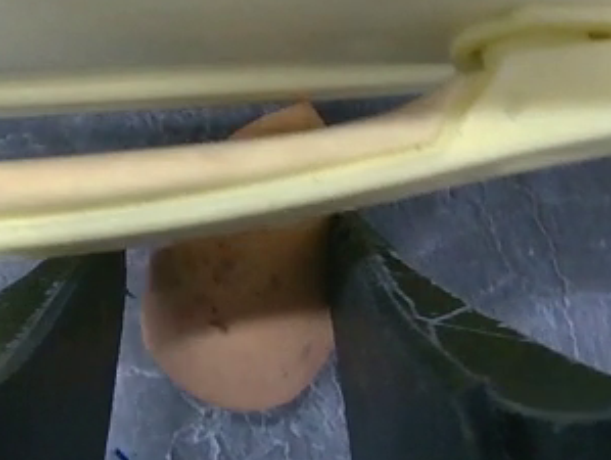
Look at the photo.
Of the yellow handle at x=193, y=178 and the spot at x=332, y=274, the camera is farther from the spot at x=332, y=274.
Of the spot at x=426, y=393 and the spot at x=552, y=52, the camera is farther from the spot at x=552, y=52.
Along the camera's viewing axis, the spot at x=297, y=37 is 10.3cm out.
